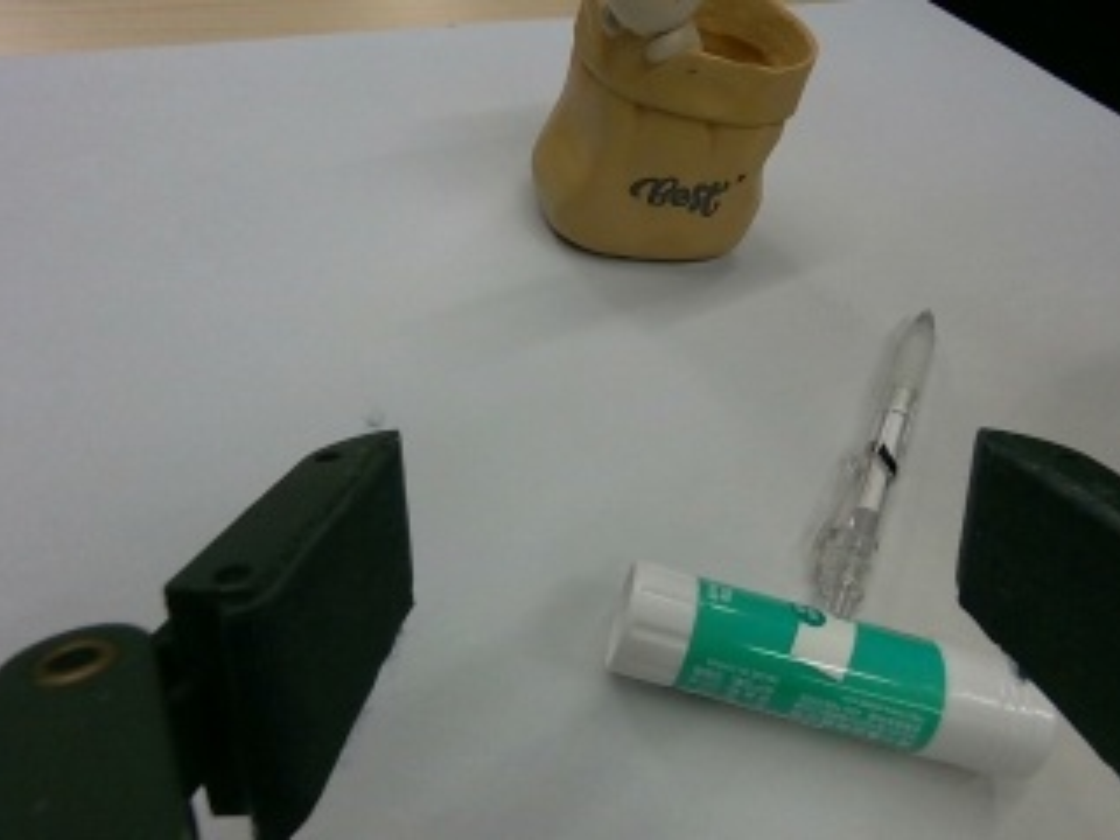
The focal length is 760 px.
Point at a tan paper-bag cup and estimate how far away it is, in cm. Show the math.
Position in the image: (680, 120)
Opposite edges: (564, 88), (767, 154)
Span in pixels = √((767 - 564)² + (154 - 88)²) = 213 px
Physical span ≈ 7.0 cm
Distance from the camera = focal length · physical span / span in pixels = 760 · 7.0 / 213 = 25.0 cm
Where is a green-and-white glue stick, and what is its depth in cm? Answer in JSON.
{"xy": [831, 670], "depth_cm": 16.1}
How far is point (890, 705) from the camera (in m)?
0.16
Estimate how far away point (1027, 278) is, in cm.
33.7
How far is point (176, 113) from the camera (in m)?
0.28
